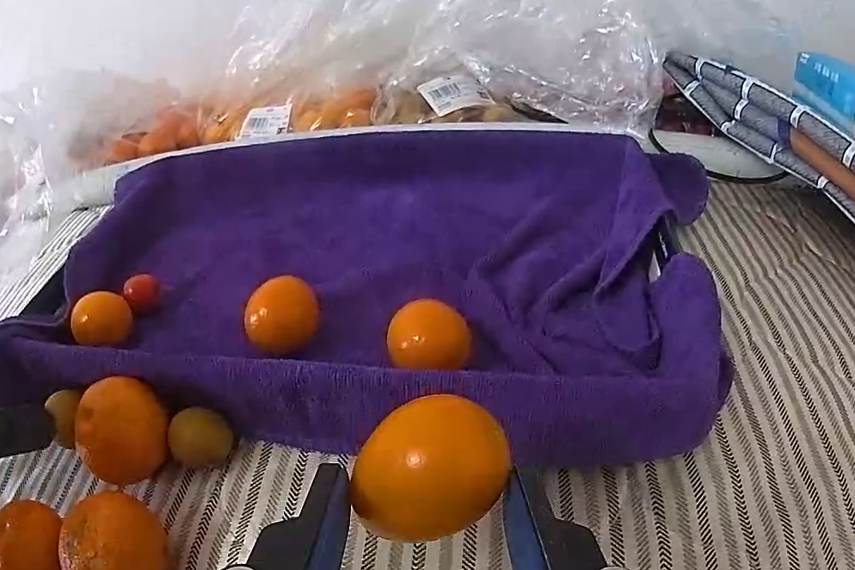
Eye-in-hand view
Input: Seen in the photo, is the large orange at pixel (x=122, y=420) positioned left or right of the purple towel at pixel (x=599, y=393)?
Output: left
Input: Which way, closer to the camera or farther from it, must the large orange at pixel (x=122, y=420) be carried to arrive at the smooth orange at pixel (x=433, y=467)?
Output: closer
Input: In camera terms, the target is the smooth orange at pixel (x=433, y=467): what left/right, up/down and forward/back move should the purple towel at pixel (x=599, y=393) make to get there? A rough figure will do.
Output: left by 0.05m / down by 0.01m / back by 0.05m
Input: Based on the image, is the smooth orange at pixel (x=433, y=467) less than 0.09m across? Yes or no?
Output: yes
